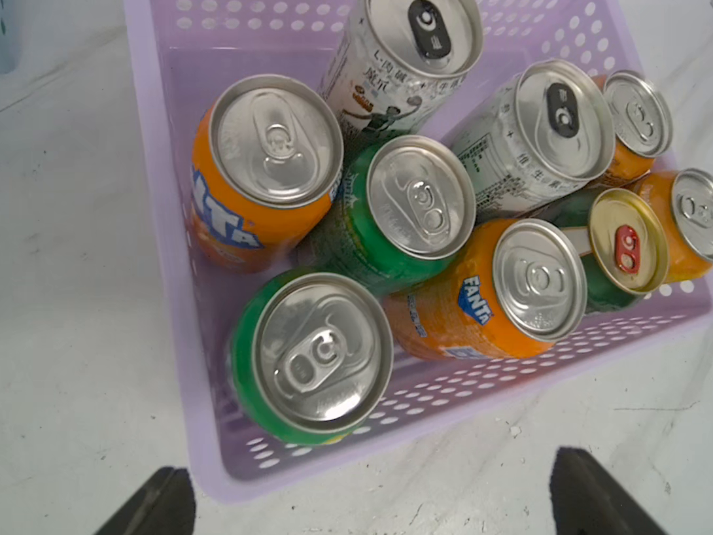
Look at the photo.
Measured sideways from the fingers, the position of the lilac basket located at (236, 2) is 67 mm left.
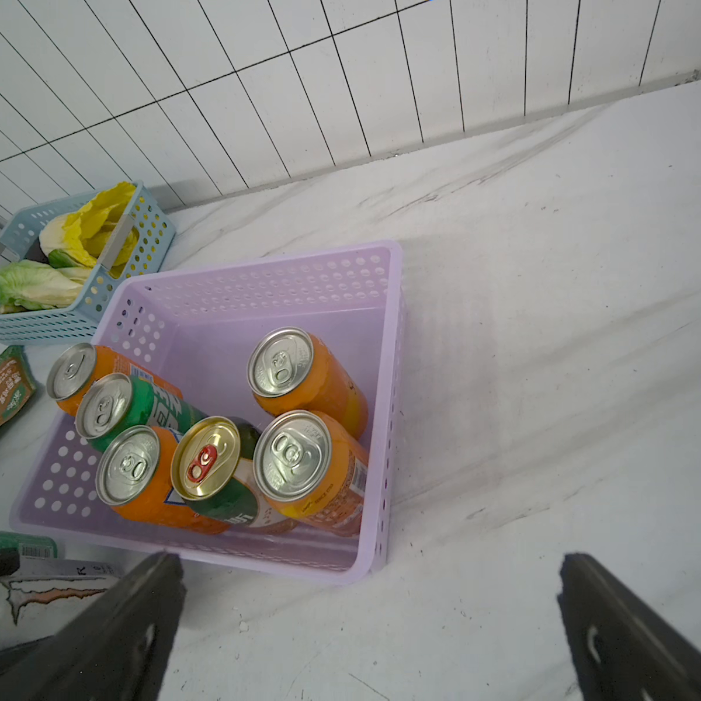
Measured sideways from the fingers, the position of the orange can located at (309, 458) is 39 mm left.
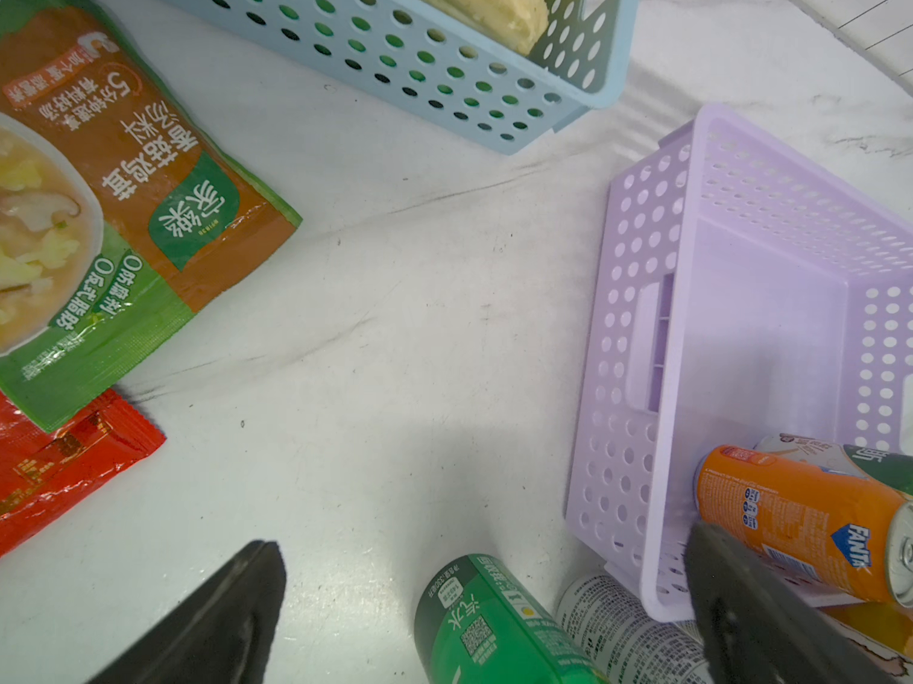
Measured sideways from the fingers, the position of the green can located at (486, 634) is 11 mm right.
